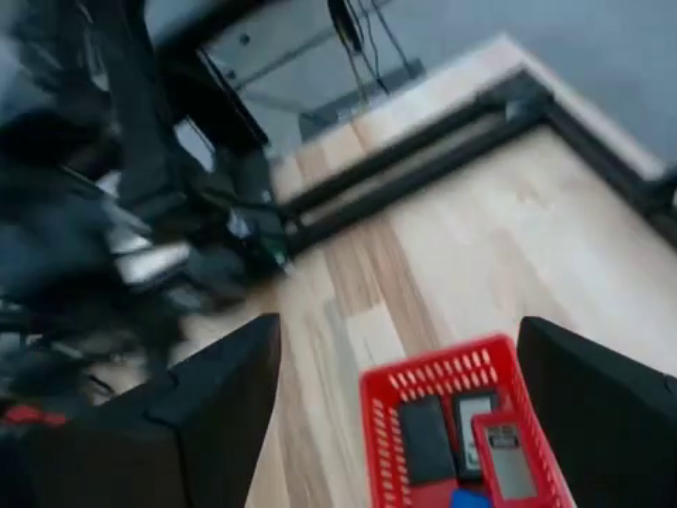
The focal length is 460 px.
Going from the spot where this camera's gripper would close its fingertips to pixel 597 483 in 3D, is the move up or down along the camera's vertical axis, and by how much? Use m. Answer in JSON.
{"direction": "down", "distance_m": 0.020}

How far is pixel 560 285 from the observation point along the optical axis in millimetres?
366

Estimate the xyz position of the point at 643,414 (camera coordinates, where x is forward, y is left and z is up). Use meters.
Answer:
(0.064, -0.044, -0.023)

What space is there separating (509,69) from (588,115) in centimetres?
12.3

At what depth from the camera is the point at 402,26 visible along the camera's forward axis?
244.6 centimetres

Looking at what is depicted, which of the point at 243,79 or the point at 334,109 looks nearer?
the point at 334,109

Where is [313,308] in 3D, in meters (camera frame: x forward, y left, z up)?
(0.469, 0.025, -0.055)

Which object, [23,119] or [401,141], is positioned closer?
[23,119]

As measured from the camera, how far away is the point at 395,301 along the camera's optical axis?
0.428m

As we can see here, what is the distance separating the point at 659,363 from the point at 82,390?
36.9 centimetres

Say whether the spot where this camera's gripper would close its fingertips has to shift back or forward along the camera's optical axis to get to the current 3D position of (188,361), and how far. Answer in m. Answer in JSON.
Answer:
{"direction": "back", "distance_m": 0.029}

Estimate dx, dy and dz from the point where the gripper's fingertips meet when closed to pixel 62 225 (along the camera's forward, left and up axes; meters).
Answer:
(0.129, 0.156, 0.034)

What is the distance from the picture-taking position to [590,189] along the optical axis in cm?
40.3

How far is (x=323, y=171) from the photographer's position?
58.0 cm

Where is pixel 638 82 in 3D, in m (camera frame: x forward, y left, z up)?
(1.555, -1.059, 0.606)

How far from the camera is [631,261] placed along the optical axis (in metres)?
0.351

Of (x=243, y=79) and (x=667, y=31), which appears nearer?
(x=667, y=31)

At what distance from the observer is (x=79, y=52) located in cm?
34.8

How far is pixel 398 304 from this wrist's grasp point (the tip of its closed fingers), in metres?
0.322

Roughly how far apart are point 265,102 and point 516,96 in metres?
1.993

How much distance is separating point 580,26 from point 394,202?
6.161ft

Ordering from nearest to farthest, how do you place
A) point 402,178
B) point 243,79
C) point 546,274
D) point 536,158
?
point 546,274
point 536,158
point 402,178
point 243,79

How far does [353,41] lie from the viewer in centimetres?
115.7

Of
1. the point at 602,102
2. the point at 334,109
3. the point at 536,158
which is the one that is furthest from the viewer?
the point at 334,109

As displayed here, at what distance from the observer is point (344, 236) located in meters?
0.506

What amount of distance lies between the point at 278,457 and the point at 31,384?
0.692 ft

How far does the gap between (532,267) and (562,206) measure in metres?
0.069
